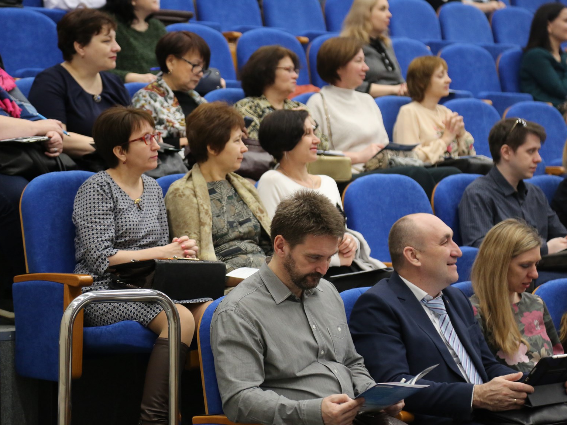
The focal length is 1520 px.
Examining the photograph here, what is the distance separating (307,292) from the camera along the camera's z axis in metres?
4.06

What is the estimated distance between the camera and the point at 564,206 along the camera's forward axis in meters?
7.50

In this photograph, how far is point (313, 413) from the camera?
3487 mm

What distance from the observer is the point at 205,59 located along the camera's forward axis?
23.4 ft

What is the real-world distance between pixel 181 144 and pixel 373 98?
6.69 feet

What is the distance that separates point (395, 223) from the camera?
15.6 feet

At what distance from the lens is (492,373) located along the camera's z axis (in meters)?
4.57

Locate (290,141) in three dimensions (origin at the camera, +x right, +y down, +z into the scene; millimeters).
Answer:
(27, -284, 6117)

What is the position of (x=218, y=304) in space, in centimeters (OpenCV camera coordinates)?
(-16, 23, 384)

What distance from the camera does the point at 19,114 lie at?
5834mm

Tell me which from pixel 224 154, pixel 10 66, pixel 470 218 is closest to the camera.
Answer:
pixel 224 154

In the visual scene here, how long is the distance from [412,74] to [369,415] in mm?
4925

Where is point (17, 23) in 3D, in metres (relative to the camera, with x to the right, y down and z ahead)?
(-1.40, -1.00, 8.01)

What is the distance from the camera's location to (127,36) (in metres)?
8.28

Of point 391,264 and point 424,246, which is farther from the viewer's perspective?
point 391,264

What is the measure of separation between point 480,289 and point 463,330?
48cm

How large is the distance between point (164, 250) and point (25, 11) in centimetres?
348

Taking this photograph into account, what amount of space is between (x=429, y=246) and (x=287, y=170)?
5.67 ft

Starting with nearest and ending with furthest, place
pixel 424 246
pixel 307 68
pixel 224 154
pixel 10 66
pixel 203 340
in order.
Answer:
pixel 203 340 → pixel 424 246 → pixel 224 154 → pixel 10 66 → pixel 307 68

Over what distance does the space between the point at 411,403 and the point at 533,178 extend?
154 inches

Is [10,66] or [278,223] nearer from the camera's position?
[278,223]

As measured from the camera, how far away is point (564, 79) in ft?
36.9

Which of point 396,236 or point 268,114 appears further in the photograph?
point 268,114
